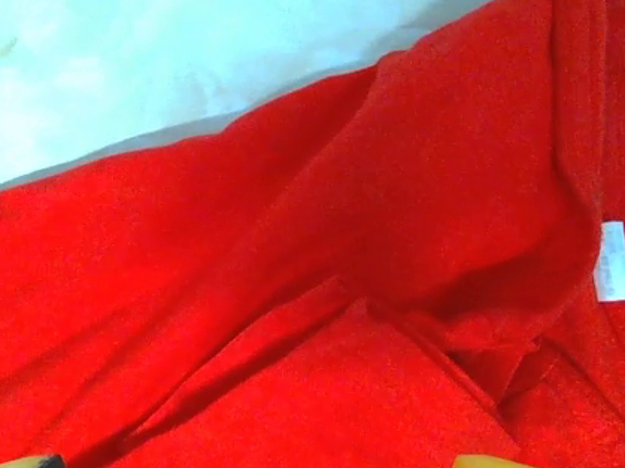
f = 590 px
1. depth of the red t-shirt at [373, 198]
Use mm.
200 mm
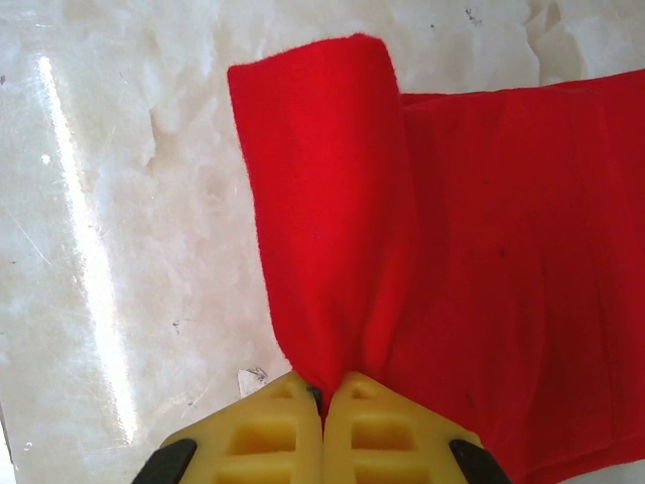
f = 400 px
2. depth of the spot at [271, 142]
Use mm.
85 mm
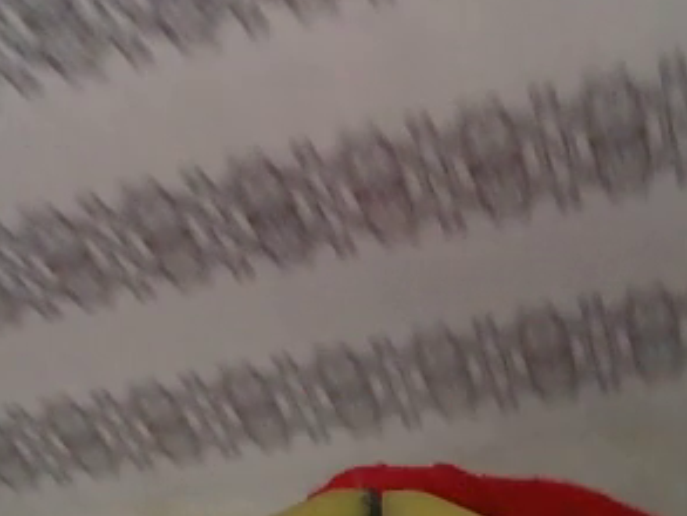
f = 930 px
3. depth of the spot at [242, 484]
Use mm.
612 mm
